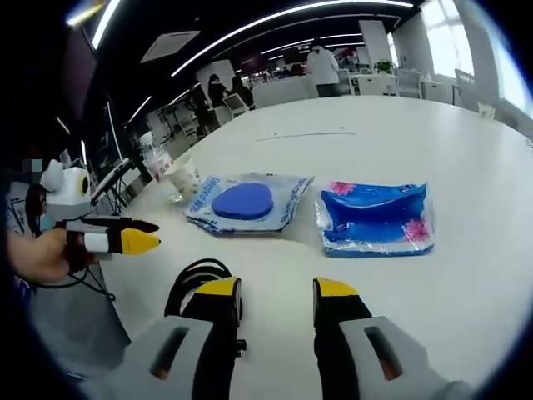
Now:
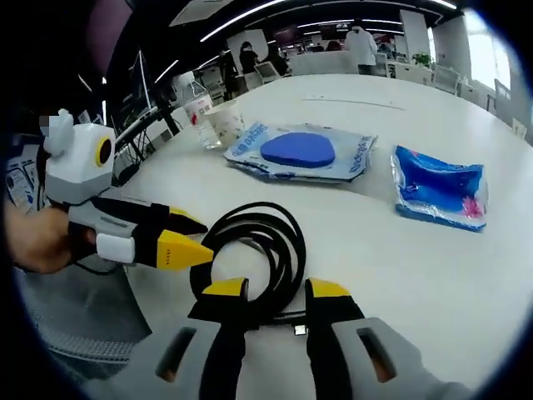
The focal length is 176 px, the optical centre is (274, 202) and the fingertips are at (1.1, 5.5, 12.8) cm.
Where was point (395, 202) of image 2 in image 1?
[321, 245]
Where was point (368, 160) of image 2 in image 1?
[294, 210]
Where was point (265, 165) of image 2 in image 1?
[214, 221]
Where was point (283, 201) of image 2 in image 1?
[227, 255]
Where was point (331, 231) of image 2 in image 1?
[264, 278]
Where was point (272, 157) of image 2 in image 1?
[220, 212]
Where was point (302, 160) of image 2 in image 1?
[243, 214]
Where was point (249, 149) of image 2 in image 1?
[203, 204]
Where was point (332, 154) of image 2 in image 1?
[270, 204]
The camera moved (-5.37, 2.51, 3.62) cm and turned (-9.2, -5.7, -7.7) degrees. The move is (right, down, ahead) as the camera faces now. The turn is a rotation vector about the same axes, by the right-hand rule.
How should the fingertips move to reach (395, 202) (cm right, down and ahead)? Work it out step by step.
In image 1: (321, 245)
Lens distortion: too large to triangulate
Depth by eye ≈ 14.8 cm
Right of the camera ≈ 12.3 cm
Down from the camera ≈ -0.1 cm
Offset = (right, down, depth) − fingertips = (12.3, -0.1, 14.8) − (1.1, 5.5, 12.8) = (11.2, -5.6, 2.0) cm
If I closed now, would that point be between the fingertips? no
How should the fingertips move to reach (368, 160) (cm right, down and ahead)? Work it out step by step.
In image 1: (294, 210)
Lens distortion: too large to triangulate
Depth by eye ≈ 16.5 cm
Right of the camera ≈ 10.1 cm
Down from the camera ≈ -4.5 cm
Offset = (right, down, depth) − fingertips = (10.1, -4.5, 16.5) − (1.1, 5.5, 12.8) = (9.0, -10.0, 3.7) cm
If I closed now, would that point be between the fingertips? no
